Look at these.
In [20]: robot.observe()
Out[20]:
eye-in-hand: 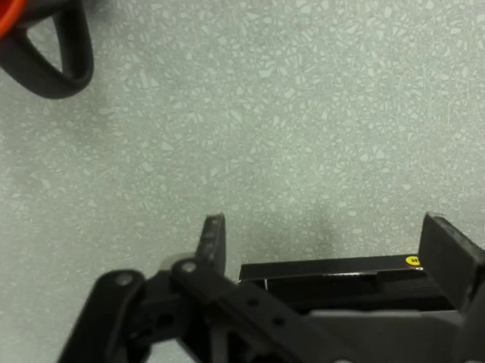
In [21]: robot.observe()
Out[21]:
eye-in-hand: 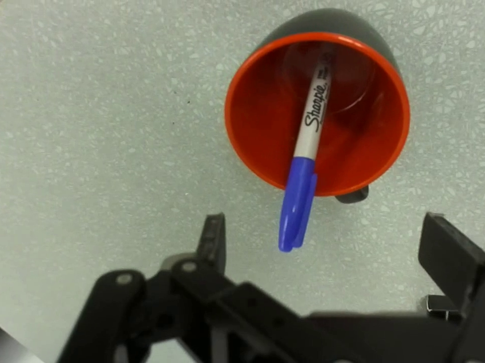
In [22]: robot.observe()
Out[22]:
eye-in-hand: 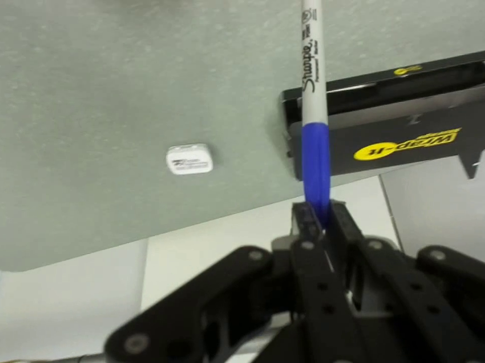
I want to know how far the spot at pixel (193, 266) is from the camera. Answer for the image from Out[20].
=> 11.5 centimeters
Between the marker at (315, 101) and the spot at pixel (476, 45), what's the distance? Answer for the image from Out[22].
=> 31.0 centimeters
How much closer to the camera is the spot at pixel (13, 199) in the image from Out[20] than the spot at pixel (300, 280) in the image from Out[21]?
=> 11.4 centimeters
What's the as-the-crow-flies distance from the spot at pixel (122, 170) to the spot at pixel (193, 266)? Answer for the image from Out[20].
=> 15.5 centimeters
